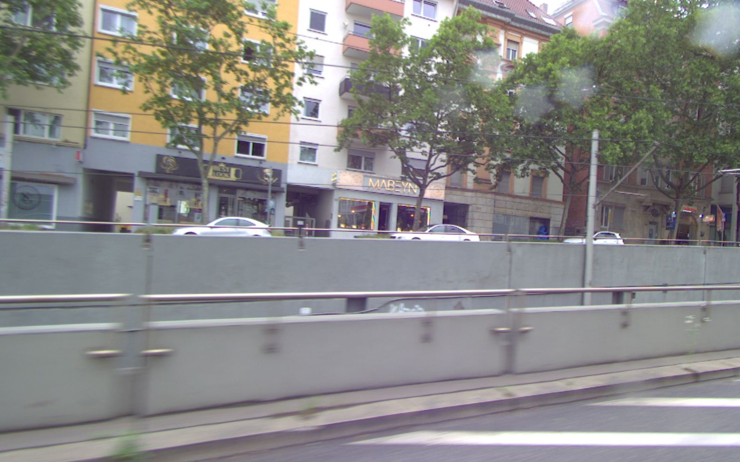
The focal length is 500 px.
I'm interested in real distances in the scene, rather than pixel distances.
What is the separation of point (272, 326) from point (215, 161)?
20.3 m

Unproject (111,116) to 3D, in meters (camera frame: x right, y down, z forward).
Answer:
(-14.17, -6.03, 28.96)

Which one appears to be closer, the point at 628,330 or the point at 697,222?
the point at 628,330

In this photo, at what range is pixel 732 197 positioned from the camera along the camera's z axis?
40.1m

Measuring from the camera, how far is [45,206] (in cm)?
2797

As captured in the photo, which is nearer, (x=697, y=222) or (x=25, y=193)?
(x=25, y=193)

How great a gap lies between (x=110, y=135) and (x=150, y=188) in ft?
10.9

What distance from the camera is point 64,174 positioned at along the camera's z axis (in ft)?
91.8

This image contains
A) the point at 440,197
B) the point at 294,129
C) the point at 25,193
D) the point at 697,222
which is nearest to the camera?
the point at 25,193

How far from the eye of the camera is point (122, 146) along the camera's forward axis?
95.5 ft

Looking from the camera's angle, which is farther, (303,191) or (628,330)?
(303,191)

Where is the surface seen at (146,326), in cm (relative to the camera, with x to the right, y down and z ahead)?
(-490, 203, 1140)

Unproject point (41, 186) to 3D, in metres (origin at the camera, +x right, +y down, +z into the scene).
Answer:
(-17.21, -2.24, 27.91)

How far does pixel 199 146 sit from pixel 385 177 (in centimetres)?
1265

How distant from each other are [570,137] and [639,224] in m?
19.8

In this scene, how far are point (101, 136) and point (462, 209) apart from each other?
77.7ft

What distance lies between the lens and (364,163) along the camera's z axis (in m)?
34.3

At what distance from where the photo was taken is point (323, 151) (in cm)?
3285

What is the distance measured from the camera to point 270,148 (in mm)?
31734

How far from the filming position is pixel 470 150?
32.4 metres

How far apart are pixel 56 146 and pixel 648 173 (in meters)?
40.3

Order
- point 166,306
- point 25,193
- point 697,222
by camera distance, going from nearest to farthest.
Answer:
point 166,306 < point 25,193 < point 697,222

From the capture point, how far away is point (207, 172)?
30429 millimetres
